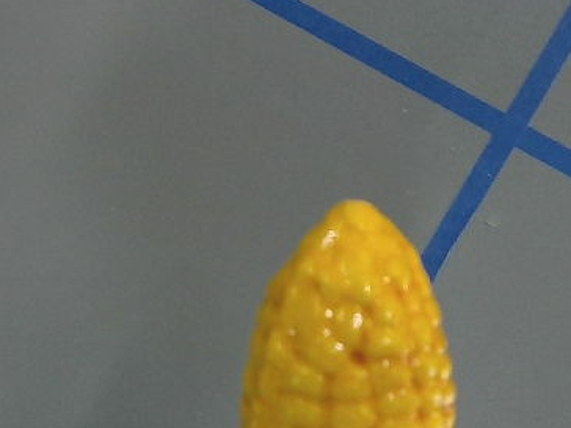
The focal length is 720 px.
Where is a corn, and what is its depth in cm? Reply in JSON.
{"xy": [349, 389], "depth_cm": 18.0}
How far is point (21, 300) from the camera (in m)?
0.331
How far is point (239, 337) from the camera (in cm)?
32.1
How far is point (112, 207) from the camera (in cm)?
32.3
